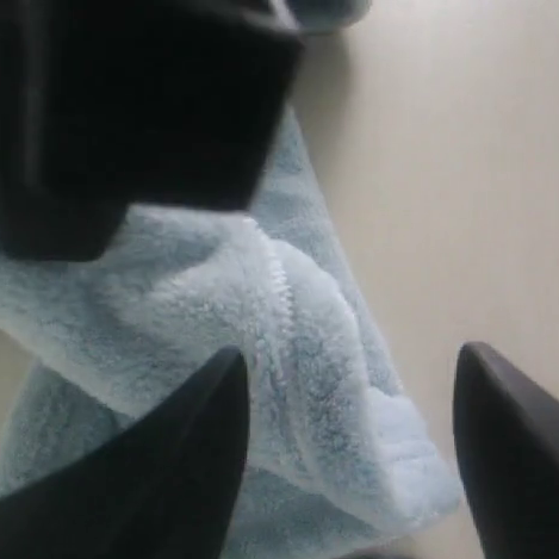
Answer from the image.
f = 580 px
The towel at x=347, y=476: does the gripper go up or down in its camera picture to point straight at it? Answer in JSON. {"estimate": "down"}
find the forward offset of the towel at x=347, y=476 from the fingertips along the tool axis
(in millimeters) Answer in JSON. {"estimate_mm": 36}
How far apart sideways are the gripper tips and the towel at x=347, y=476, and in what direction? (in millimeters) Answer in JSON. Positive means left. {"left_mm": 3}
